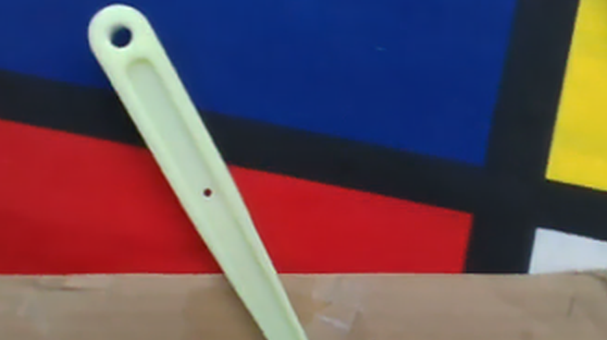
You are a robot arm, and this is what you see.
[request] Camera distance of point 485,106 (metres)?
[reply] 0.347 m
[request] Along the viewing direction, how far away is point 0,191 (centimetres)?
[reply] 34.1 cm
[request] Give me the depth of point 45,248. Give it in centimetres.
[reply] 34.0 cm
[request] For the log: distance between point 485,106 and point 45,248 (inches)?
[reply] 7.5 in
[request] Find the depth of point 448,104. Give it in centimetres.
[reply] 34.7 cm
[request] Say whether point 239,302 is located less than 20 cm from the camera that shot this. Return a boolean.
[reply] false
